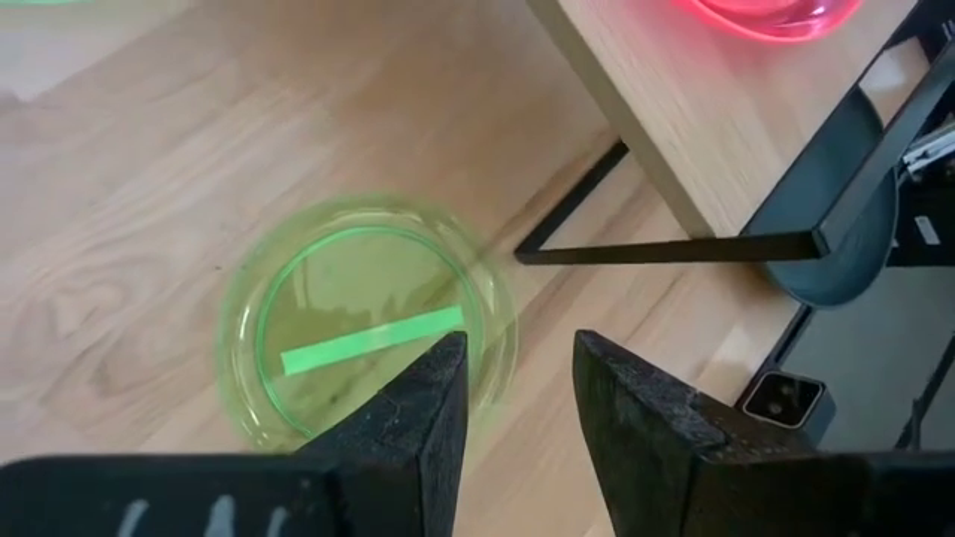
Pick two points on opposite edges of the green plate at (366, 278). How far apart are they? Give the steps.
Physical size ≈ 15.8 cm
Edge pixels: (220, 341), (508, 292)
Size in pixels = √((508 − 220)² + (341 − 292)²) = 292 px
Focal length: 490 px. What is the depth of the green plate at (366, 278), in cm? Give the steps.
Distance = focal length × physical size ÷ size in pixels = 490 × 15.8 ÷ 292 = 26.5 cm
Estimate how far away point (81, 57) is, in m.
0.214
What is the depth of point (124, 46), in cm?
22.0
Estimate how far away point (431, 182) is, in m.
0.278
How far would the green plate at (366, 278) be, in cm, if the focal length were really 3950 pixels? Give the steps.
Distance = focal length × physical size ÷ size in pixels = 3950 × 15.8 ÷ 292 = 213.7 cm
